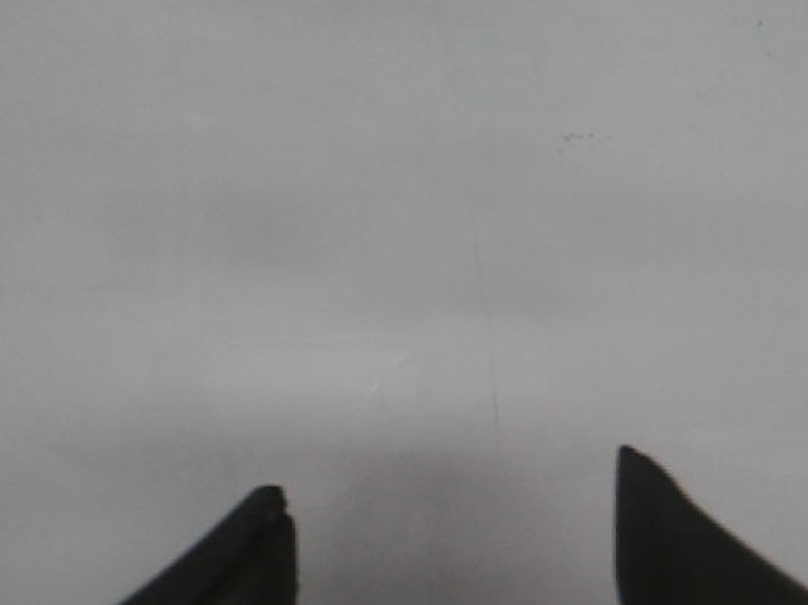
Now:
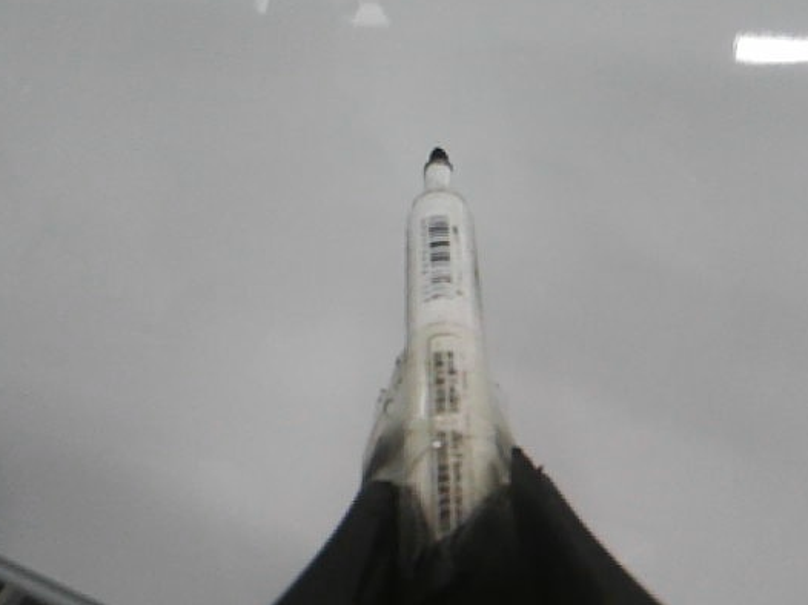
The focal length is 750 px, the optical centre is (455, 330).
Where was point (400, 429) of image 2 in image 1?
moved
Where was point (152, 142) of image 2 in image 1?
out of view
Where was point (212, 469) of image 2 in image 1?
out of view
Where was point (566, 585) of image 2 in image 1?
on the gripper
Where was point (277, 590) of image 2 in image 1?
out of view
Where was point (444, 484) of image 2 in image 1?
moved
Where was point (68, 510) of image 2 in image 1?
out of view
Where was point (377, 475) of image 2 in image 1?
moved
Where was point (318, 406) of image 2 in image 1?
out of view
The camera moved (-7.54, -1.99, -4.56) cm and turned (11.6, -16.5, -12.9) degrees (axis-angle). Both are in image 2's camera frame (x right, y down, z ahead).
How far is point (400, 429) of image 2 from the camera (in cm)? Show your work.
Match in image 1: it moved, so can't triangulate
Depth: about 12.6 cm
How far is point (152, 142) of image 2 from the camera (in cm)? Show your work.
Match in image 1: out of view, so can't triangulate
Depth: about 37.4 cm
